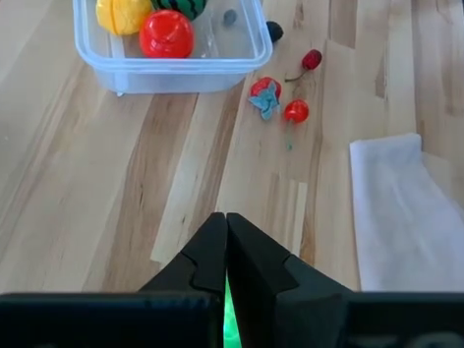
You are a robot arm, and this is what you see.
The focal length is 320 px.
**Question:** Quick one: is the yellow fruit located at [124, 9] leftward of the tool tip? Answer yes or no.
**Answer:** yes

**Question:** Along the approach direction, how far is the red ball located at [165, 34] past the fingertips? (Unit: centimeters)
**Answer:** 22.9 centimeters

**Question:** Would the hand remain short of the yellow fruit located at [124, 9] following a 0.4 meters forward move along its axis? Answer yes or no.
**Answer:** no

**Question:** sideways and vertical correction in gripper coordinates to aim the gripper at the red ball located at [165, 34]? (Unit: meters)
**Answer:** 0.045 meters left, 0.076 meters up

